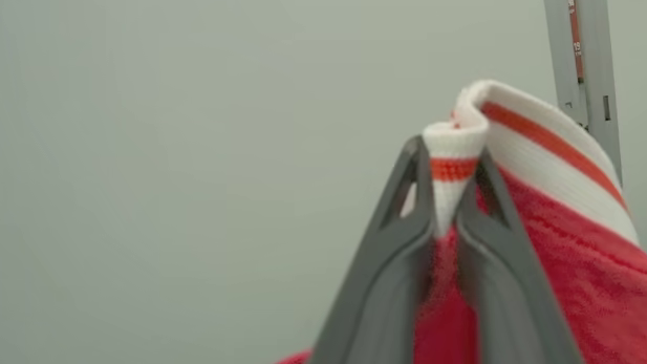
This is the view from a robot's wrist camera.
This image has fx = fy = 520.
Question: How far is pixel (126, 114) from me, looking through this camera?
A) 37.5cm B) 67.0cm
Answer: B

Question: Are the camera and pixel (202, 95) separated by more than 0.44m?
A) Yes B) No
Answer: A

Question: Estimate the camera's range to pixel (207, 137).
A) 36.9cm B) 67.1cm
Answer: B

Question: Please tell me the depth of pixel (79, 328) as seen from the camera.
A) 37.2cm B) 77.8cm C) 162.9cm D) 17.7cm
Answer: B

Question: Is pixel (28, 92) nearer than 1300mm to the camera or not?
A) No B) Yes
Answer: B

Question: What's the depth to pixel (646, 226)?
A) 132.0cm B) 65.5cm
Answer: B

